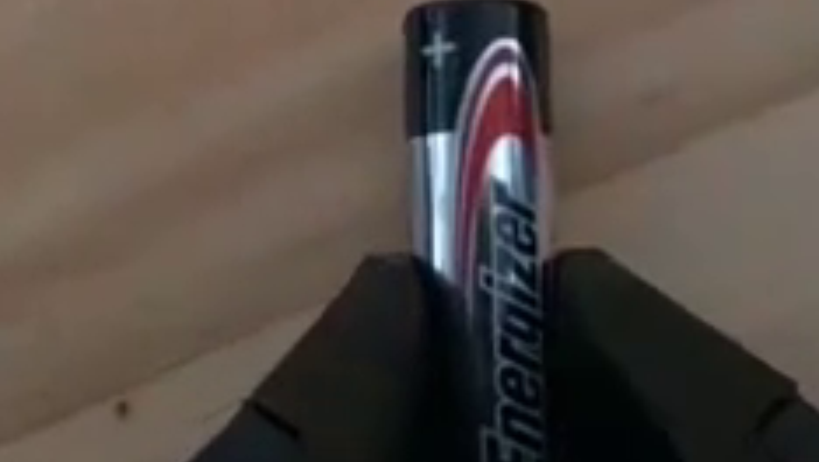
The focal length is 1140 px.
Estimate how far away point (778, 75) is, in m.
0.111
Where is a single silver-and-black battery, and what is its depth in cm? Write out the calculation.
Position in the image: (481, 176)
Opposite edges: (424, 270), (543, 268)
Size in the image = √((543 − 424)² + (270 − 268)²) = 119 px
Actual size ≈ 1.1 cm
Distance from the camera = focal length × actual size / size in the image = 1140 × 1.1 / 119 = 10.5 cm
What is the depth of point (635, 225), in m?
0.111
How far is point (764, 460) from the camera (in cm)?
6.6
